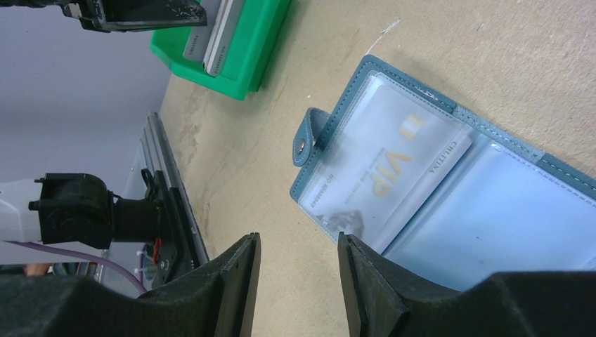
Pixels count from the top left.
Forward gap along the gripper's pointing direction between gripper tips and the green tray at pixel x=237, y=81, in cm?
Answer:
16.5 cm
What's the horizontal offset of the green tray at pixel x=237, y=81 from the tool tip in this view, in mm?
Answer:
57 mm left
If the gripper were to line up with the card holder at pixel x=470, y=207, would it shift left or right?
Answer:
right
